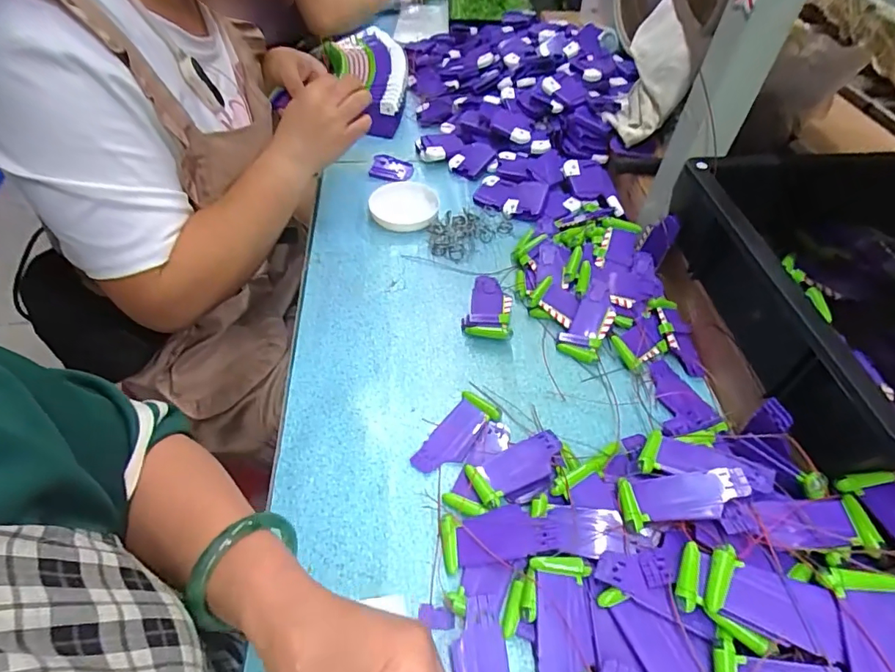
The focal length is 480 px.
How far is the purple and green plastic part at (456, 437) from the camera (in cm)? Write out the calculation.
Endpoints: (485, 398), (425, 473)
Physical size ≈ 8.7 cm
Size in pixels = √((485 − 425)² + (473 − 398)²) = 96 px
Distance = focal length × physical size ÷ size in pixels = 480 × 8.7 ÷ 96 = 43.5 cm
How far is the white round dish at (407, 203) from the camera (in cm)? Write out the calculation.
Endpoints: (368, 206), (439, 206)
Physical size ≈ 9.6 cm
Size in pixels = 439 − 368 = 71 px
Distance = focal length × physical size ÷ size in pixels = 480 × 9.6 ÷ 71 = 64.9 cm
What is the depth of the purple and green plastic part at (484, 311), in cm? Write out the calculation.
Endpoints: (486, 275), (486, 338)
Physical size ≈ 7.1 cm
Size in pixels = 338 − 275 = 63 px
Distance = focal length × physical size ÷ size in pixels = 480 × 7.1 ÷ 63 = 54.1 cm
